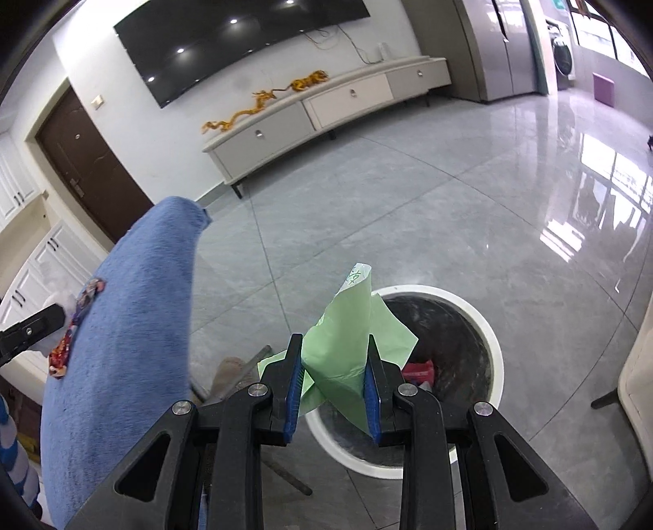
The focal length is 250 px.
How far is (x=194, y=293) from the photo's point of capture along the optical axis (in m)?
0.984

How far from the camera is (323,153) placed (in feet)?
4.567

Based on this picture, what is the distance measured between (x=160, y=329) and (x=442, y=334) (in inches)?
14.04

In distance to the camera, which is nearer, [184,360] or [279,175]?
[184,360]

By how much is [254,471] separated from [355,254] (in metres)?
0.734

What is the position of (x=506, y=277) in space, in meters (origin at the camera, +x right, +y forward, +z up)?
(0.438, 0.524, -0.001)

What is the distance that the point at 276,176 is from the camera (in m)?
1.421

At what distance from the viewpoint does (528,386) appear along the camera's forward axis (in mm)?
359

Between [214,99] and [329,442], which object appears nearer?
[329,442]

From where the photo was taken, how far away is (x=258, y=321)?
742mm

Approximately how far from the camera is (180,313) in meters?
0.233

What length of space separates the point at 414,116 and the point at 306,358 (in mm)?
1751

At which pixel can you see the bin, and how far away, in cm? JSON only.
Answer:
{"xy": [485, 326], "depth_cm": 25.1}

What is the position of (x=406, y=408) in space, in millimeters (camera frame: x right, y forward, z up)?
(25, 73, -43)

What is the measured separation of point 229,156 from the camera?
123.8 centimetres

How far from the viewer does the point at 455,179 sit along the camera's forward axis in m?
0.820

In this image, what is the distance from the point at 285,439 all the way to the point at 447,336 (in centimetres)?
32.4
